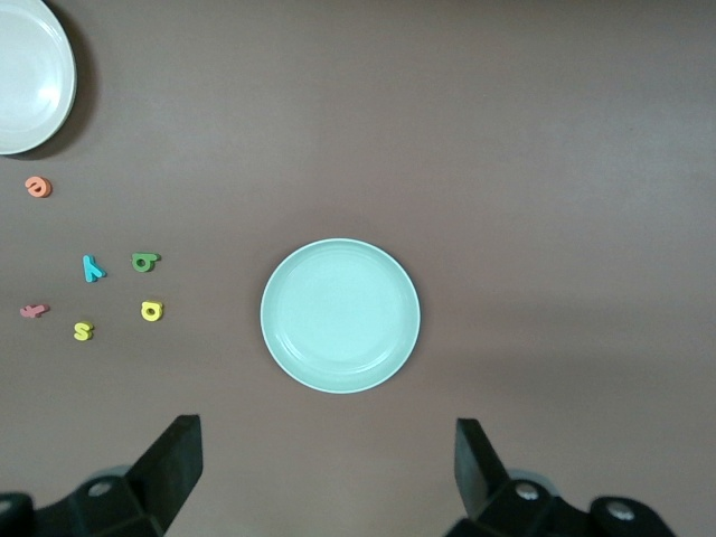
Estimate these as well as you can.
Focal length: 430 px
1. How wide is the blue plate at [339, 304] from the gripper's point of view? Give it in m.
0.198 m
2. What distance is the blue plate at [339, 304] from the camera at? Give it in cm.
55.5 cm
